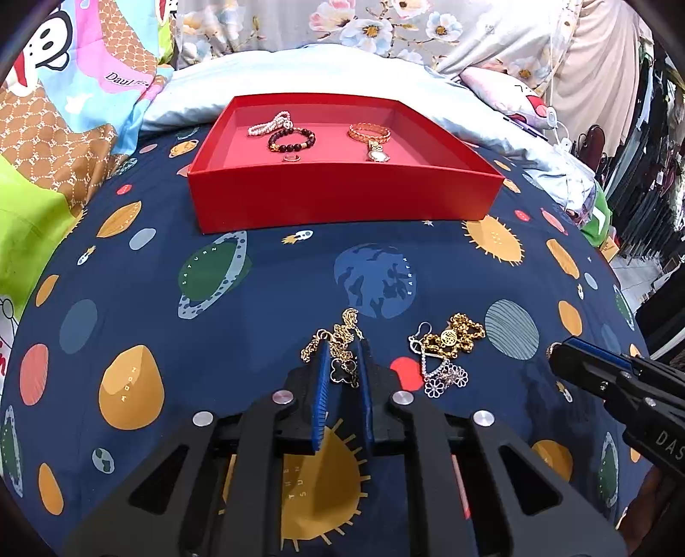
How far into the scene is the pale blue pillow at pixel (x=300, y=82), counting from the camera in centimetres? Answer in JSON.
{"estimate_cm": 39.8}
How far into the scene is the gold watch at pixel (x=378, y=154), counting from the camera in centimetres? Answer in JSON.
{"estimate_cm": 26.2}
How far into the scene is the red tray at pixel (x=343, y=202), counting from the camera in centimetres? Answer in JSON.
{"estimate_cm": 17.4}
How far into the scene is the surface at (x=334, y=201), counting from the camera in centimetres? Answer in JSON.
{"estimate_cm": 17.2}
How far into the scene is the black clover pendant at pixel (x=343, y=371), counting from the camera in centimetres? Answer in JSON.
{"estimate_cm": 12.3}
How far into the scene is the silver flower earring at pixel (x=434, y=387), counting from the camera in centimetres? Answer in JSON.
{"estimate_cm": 12.2}
Which is further off, the surface at (x=386, y=174) or the surface at (x=551, y=282)? Answer in JSON.
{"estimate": "surface at (x=551, y=282)"}
If I'm looking through this camera, how far away is the surface at (x=454, y=386) in centimetres? Answer in JSON.
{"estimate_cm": 12.3}
